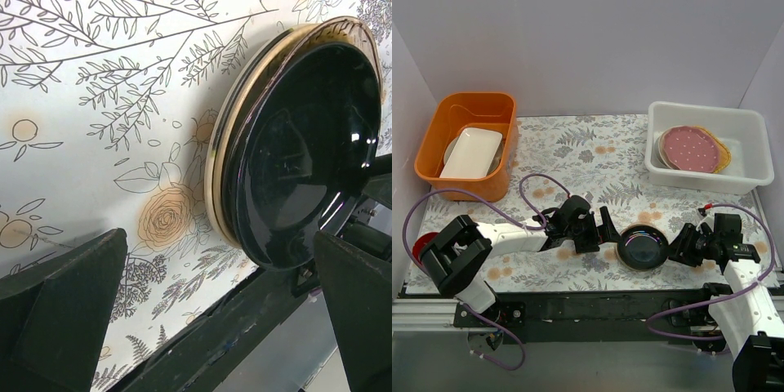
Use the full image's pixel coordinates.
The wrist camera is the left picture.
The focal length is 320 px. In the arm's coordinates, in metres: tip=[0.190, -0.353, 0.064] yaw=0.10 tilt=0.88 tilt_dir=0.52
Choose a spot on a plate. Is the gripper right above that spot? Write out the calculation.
Plate: at (303, 155)
Where the gripper would land: (159, 202)
Offset right in the image ≈ 0.106 m
Offset up in the image ≈ 0.001 m
Image right, in the arm's axes = (cos(yaw), sin(yaw)) = (cos(0.10), sin(0.10)) = (0.995, 0.100)
Image up, in the arm's axes = (-sin(yaw), cos(yaw)) = (-0.100, 0.995)
Move = offset right * image right + offset up * image up = 0.106 * (0.995, 0.100) + 0.001 * (-0.100, 0.995) = (0.105, 0.012) m
Goal = tip + move = (0.190, -0.353) + (0.105, 0.012) = (0.295, -0.341) m
Distance to move = sqrt(0.105^2 + 0.012^2) = 0.106 m
Lined up (within 0.02 m)? 0.106 >= 0.02, so no
